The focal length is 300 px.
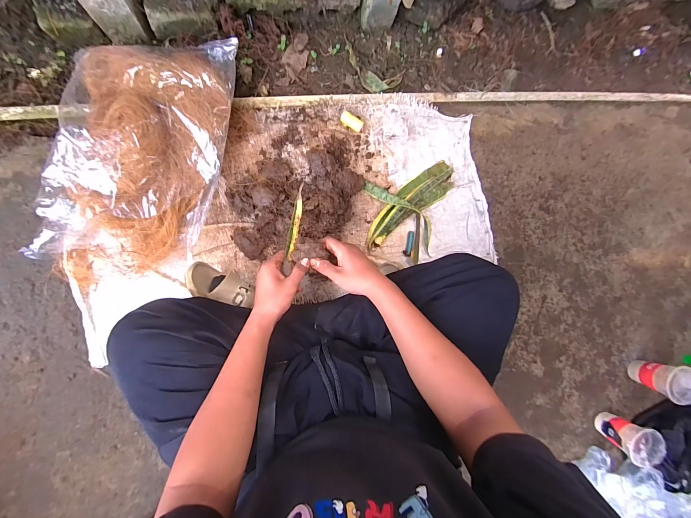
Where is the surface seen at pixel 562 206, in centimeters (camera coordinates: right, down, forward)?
(58.5, -14.3, 81.7)

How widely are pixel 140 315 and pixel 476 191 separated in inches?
29.84

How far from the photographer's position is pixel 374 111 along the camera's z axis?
736mm

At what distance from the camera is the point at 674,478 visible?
76.4 cm

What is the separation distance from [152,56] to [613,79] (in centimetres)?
113.4

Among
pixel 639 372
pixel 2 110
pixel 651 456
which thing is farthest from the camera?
pixel 639 372

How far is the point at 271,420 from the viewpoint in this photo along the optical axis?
433 millimetres

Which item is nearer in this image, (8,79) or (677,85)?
(8,79)

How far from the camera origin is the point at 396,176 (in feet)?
2.458

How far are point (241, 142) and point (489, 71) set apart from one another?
646 millimetres

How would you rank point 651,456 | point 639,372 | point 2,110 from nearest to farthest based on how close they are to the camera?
point 2,110 → point 651,456 → point 639,372

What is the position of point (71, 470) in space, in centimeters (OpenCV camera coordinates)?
(-56.6, 43.8, 62.7)

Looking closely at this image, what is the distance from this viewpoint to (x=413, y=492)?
28.9 cm

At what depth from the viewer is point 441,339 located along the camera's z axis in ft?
1.441

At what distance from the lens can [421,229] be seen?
0.742 m

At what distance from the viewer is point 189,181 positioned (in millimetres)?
613

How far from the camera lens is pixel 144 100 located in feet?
1.759

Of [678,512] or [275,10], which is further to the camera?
[678,512]

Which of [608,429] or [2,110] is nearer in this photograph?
[2,110]

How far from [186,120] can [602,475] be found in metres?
1.340

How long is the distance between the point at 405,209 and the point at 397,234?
6.2 centimetres

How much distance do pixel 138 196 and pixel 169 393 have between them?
0.362 meters

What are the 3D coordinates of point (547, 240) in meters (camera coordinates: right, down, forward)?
(0.541, -0.049, 0.811)
